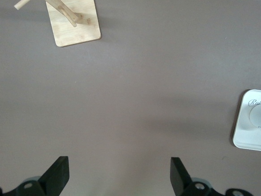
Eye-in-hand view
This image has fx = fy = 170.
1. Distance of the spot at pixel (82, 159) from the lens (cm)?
67 centimetres
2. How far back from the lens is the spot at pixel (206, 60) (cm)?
60 centimetres
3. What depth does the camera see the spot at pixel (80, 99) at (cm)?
64 centimetres
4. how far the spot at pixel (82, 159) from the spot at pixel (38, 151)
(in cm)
18 centimetres
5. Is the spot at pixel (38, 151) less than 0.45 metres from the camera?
no
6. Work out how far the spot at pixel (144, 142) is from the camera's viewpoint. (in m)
0.65 metres
